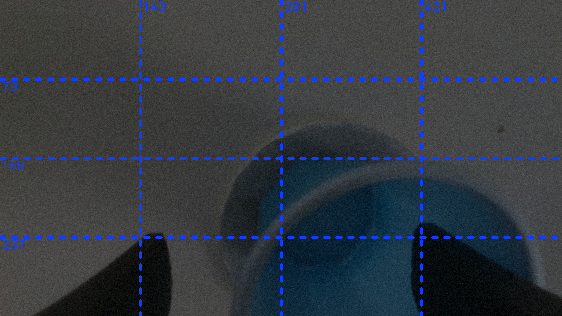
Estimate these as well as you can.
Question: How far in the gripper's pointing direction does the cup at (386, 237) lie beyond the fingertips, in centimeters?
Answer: 3.7 cm.

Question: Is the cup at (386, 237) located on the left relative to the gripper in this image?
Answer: No.

